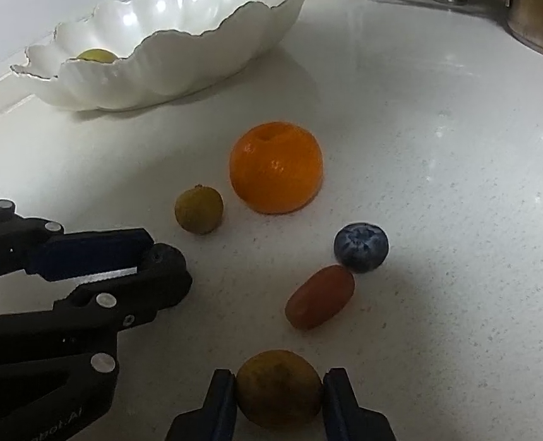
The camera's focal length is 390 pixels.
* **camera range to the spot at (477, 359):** 4.8 inches
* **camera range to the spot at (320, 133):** 9.2 inches
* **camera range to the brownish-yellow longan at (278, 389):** 4.1 inches
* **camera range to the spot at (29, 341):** 3.4 inches
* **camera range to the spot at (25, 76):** 9.6 inches
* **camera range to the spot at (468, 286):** 5.7 inches
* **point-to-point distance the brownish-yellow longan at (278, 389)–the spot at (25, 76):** 11.4 inches
